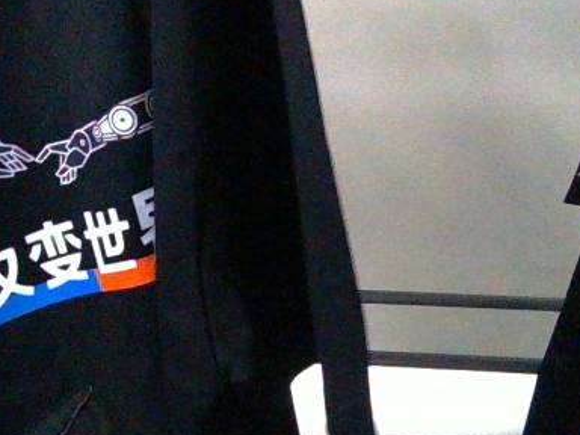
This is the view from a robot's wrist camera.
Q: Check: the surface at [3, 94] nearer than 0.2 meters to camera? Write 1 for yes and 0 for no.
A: 0
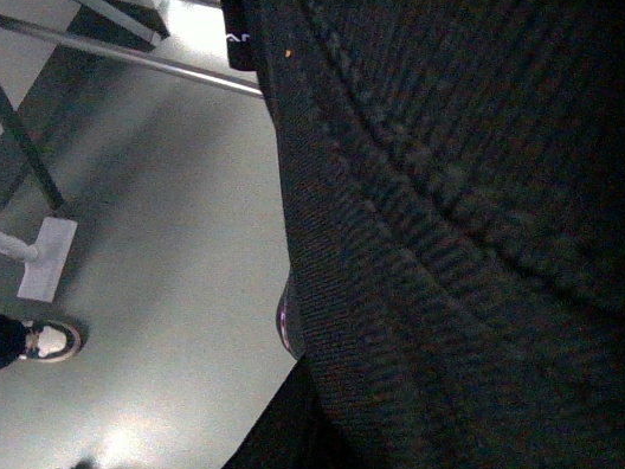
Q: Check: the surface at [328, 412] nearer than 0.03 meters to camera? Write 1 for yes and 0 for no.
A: 0
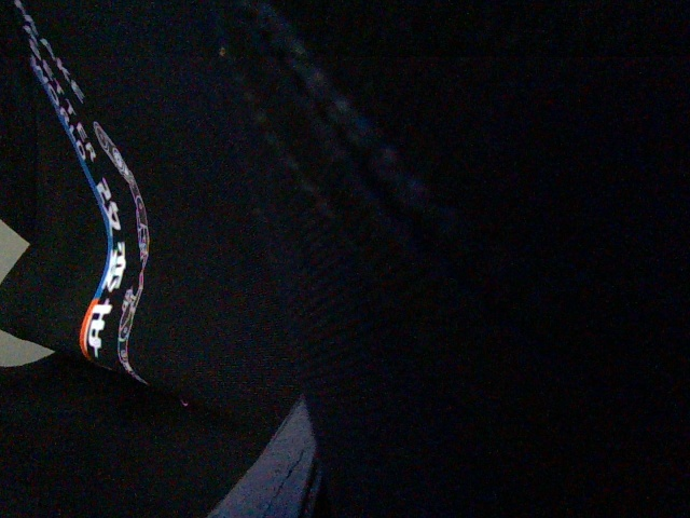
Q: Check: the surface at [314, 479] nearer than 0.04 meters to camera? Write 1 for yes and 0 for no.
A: 0
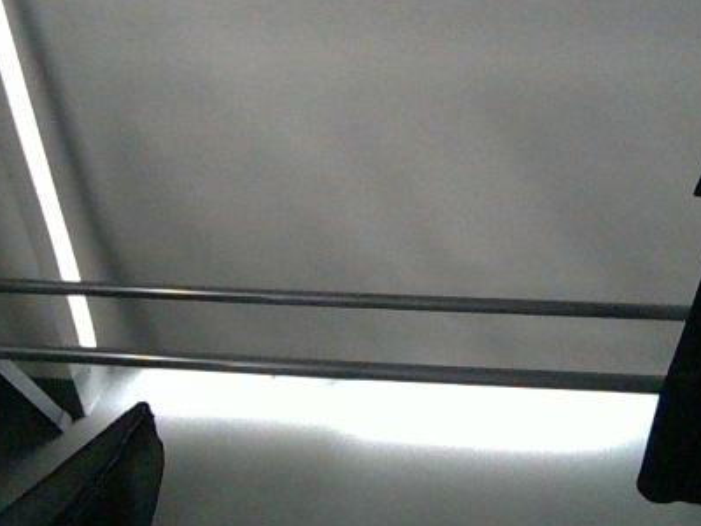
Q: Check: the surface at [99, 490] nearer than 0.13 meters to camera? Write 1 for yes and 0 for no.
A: 1
